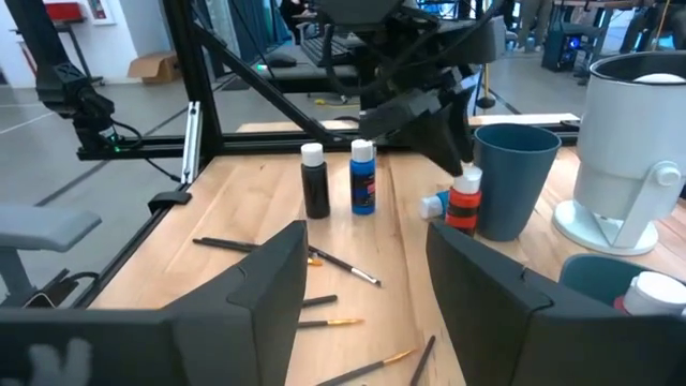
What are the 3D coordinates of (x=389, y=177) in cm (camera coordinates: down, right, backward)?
(-2.8, 8.0, -56.5)

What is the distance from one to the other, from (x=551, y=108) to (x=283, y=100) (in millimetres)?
3319

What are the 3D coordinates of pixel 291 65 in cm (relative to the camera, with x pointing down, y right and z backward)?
(-39.4, -15.0, -105.8)

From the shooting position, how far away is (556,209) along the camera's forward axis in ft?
1.465

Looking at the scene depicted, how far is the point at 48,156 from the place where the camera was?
294.4cm

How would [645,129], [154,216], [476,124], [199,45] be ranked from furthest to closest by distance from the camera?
[476,124], [199,45], [154,216], [645,129]

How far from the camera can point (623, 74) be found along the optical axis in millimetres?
355

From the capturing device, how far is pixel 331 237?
43.6 centimetres

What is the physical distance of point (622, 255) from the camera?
380 millimetres

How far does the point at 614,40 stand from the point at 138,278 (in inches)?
196.13

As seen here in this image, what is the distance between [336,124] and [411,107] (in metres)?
0.521

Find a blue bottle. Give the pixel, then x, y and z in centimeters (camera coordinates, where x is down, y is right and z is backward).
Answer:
(364, 176), at (-2.4, 3.2, -44.3)

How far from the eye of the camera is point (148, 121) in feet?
11.249

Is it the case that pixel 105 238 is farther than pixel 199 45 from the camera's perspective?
Yes

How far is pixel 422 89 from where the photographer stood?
316mm

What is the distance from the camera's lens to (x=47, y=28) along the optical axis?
0.574 meters

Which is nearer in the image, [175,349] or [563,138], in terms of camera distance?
[175,349]

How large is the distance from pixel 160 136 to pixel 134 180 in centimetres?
204.1
